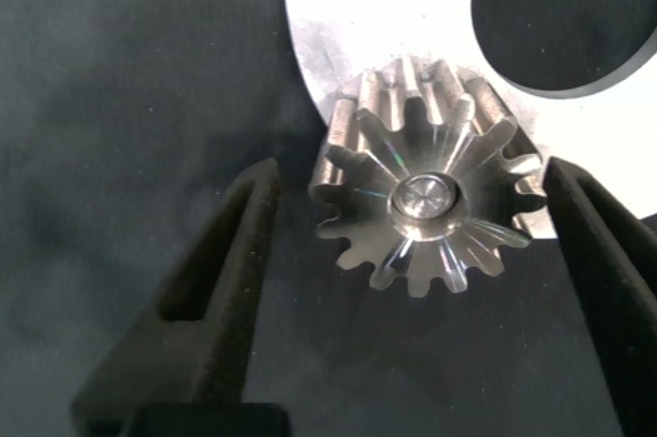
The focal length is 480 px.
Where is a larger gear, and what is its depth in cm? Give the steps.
Position in the image: (427, 209)
Edge pixels: (323, 147), (523, 211)
Span in pixels = sqrt((523 - 323)^2 + (211 - 147)^2) = 210 px
Physical span: about 4.6 cm
Distance = focal length * physical span / span in pixels = 480 * 4.6 / 210 = 10.5 cm
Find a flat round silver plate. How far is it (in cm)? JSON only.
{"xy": [375, 2], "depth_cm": 11.3}
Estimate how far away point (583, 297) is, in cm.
10.1
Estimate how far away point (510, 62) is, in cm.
12.8
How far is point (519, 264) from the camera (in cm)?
15.9
